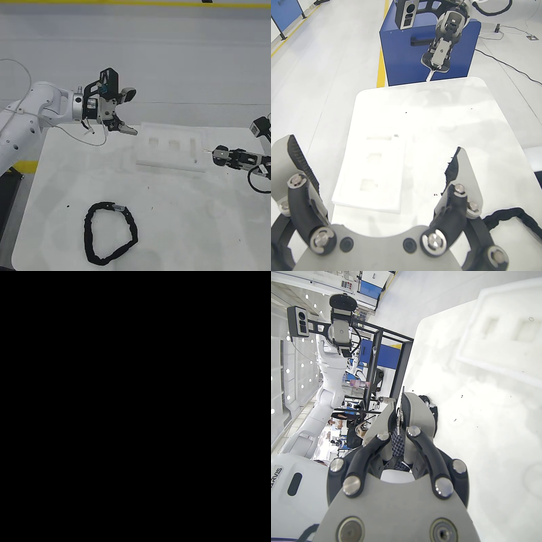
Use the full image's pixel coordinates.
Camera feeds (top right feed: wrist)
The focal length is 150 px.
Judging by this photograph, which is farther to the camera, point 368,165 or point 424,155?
point 424,155

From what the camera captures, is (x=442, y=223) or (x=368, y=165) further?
(x=368, y=165)

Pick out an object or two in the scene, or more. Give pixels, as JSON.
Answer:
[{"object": "key", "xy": [430, 75]}]

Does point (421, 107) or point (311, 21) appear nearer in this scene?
point (421, 107)

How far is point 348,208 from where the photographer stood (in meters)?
0.41

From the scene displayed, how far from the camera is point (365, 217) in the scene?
0.40 meters

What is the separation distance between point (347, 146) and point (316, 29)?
4.10m

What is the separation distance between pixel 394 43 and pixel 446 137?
47.7 centimetres

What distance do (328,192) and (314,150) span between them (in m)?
0.45

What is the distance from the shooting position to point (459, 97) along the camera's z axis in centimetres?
67.4

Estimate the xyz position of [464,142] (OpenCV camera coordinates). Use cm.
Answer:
(19.5, 2.6, 54.4)

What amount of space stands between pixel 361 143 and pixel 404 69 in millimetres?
468

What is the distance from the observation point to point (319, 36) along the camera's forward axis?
284.6 cm

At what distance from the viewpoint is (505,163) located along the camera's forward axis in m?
0.49

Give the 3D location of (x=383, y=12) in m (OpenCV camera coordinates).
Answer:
(-0.483, -2.649, 3.127)

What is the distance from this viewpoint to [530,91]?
5.146 feet

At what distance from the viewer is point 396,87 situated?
744mm

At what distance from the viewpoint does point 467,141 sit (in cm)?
54.5
